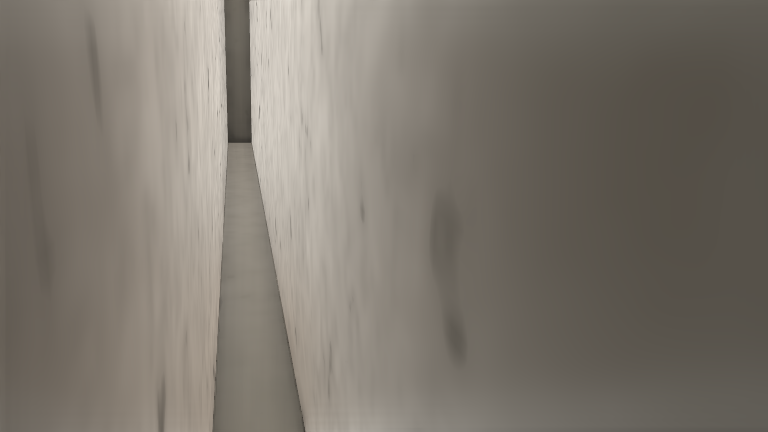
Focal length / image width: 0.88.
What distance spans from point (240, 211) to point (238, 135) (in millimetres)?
995

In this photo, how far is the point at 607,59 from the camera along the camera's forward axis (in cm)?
10.1

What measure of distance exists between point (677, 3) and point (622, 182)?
1.00 inches

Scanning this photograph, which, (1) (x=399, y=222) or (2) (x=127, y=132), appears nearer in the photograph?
(2) (x=127, y=132)

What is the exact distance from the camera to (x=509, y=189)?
138mm

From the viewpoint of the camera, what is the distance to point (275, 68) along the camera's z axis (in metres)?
0.903

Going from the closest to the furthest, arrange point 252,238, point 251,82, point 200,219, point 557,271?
point 557,271 < point 200,219 < point 252,238 < point 251,82

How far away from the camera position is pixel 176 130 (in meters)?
0.303

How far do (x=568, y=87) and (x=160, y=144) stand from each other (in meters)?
0.165

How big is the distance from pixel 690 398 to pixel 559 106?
0.053 metres

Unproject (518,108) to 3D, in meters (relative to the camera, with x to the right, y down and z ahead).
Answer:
(0.026, -0.021, 0.132)

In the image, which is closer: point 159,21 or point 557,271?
point 557,271

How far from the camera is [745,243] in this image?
0.074 m

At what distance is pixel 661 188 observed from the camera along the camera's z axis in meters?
0.088

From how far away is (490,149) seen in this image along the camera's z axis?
0.147m

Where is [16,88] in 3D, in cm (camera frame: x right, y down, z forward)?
(-4.4, -1.5, 8.2)

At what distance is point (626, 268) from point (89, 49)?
0.328ft

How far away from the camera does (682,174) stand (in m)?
0.084

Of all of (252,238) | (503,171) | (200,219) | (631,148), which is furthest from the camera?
(252,238)

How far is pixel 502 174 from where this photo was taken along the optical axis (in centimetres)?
14.1

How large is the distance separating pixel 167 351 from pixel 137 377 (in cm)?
7.4

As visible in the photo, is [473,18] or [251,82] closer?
[473,18]

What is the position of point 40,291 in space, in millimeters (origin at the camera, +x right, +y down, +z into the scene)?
(-46, 10, 90)
